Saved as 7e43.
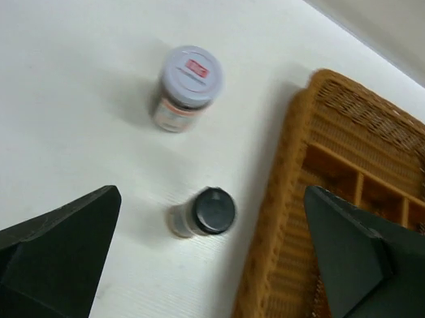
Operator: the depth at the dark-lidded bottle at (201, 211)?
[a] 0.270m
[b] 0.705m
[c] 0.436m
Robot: a
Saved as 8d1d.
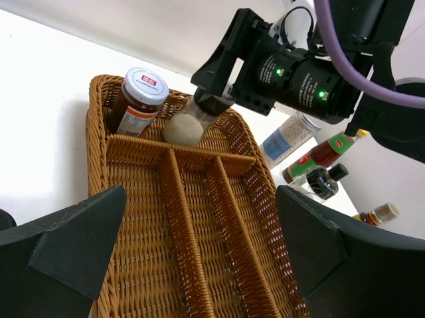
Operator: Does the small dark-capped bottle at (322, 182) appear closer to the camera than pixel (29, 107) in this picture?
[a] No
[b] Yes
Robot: a
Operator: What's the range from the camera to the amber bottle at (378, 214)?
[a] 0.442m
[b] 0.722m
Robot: a
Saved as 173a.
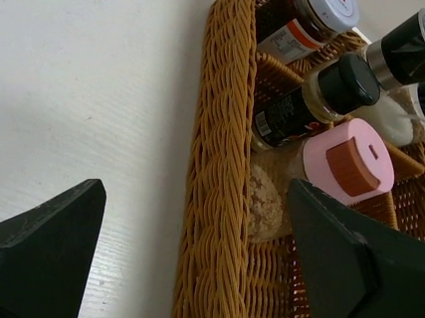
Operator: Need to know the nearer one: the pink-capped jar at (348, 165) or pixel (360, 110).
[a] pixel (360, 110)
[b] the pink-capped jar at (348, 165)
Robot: b
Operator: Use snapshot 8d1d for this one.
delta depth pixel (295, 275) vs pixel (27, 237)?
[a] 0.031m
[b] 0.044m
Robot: b
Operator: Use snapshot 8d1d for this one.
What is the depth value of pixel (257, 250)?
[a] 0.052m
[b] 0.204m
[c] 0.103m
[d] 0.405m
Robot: d
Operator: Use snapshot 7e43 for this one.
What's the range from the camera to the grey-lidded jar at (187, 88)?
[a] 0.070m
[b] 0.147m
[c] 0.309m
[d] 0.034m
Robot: c
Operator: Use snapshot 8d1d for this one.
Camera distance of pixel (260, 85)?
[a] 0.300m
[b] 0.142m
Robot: a
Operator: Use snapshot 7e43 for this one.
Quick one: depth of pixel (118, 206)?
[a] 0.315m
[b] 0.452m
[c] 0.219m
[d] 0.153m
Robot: d
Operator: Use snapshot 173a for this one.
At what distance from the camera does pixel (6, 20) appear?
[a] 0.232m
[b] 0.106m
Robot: a
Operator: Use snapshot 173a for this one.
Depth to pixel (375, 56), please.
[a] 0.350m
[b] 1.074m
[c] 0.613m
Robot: a
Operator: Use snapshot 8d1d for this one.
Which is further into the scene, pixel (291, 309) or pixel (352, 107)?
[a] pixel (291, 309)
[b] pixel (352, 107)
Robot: a
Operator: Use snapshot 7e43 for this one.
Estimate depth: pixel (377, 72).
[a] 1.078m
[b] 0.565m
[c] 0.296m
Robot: b
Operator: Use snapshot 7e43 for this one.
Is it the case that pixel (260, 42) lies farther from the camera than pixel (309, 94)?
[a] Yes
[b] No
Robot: a
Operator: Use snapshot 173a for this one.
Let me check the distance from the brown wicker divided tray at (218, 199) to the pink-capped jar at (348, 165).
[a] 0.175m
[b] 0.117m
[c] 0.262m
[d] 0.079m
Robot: d
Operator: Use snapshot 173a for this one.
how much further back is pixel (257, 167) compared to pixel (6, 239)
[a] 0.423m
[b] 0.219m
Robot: b
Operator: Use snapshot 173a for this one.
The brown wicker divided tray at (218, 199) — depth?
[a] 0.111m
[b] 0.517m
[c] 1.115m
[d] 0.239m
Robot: d
